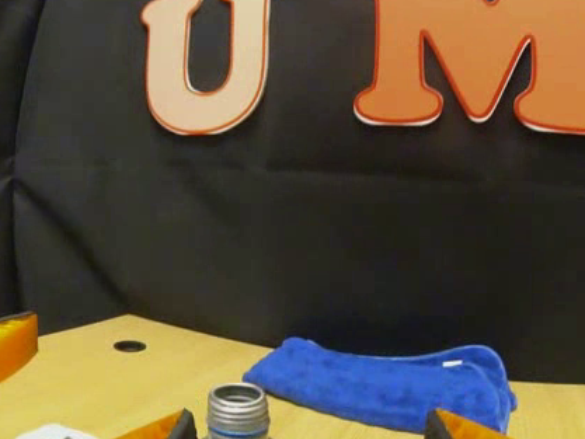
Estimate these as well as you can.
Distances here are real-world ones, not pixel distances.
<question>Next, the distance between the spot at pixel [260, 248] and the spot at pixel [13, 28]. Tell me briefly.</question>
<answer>0.805 m</answer>
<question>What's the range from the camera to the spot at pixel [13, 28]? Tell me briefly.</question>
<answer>About 0.789 m from the camera.</answer>
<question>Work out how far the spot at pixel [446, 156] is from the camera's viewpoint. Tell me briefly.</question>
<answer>Estimated at 0.512 m.</answer>
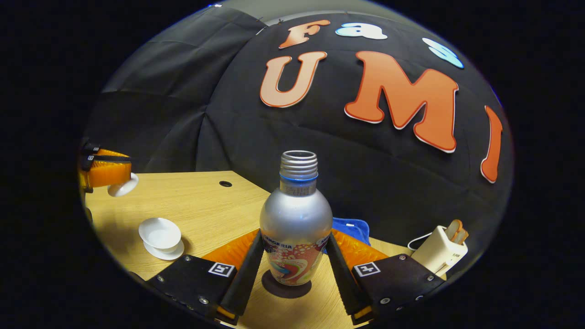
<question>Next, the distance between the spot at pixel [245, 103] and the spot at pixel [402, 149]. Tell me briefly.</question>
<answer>0.637 m</answer>
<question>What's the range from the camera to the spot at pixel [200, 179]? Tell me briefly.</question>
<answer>About 0.514 m from the camera.</answer>
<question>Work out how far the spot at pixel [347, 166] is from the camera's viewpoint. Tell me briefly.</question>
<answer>Estimated at 0.396 m.</answer>
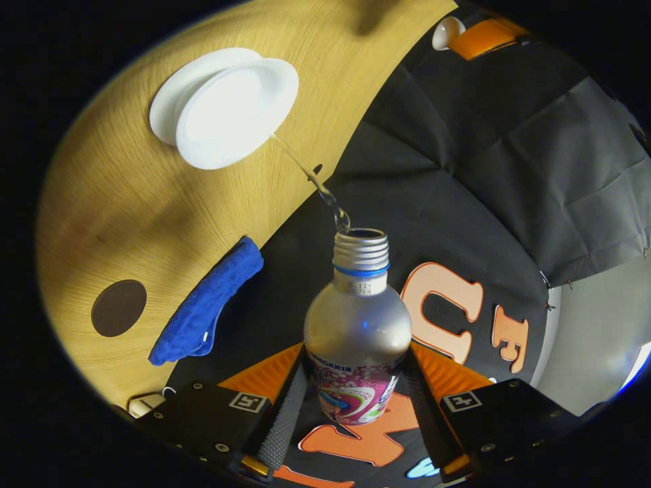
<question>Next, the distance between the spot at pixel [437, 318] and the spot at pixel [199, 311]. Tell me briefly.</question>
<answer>0.548 m</answer>
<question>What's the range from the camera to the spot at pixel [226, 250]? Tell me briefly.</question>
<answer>About 0.357 m from the camera.</answer>
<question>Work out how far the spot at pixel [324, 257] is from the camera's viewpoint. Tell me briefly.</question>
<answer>Estimated at 0.540 m.</answer>
